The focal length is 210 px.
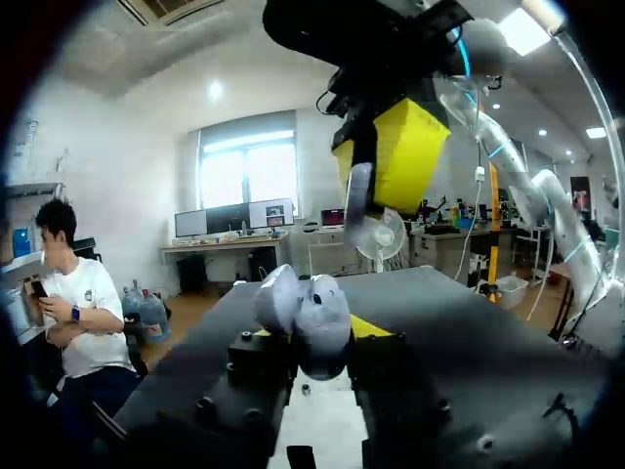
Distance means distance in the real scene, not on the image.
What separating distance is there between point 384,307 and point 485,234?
1.694m

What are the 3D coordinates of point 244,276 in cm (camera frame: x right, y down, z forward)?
(-111.5, 53.6, 280.6)

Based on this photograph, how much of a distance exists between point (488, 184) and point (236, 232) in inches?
151.18

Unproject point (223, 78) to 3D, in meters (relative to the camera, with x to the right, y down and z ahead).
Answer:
(-1.099, -1.792, 1.573)

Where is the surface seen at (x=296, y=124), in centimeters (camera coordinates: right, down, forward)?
(-37.0, -168.3, 267.9)

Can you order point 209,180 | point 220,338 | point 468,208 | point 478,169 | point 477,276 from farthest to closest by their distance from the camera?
1. point 209,180
2. point 468,208
3. point 477,276
4. point 478,169
5. point 220,338

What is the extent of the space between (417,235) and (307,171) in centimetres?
179.2

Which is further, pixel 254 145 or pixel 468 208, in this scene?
pixel 254 145

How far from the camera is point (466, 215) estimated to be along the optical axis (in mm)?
2159

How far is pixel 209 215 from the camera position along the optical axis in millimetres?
2460

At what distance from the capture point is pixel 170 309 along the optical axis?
1.917 metres

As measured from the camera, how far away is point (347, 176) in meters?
0.094

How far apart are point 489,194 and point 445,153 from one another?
1031 mm

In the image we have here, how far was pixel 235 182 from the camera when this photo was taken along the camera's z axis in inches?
112.00

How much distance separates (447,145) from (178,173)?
13.983 ft

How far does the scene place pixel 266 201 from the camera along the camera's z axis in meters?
2.501

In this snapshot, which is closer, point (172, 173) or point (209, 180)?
point (172, 173)

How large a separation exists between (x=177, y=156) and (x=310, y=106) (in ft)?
7.272

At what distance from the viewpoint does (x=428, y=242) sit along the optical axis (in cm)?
147.7

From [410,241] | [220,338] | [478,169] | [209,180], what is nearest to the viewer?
[220,338]

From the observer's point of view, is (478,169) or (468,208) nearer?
(478,169)

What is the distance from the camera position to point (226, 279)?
281.5 centimetres

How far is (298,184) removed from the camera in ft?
9.186
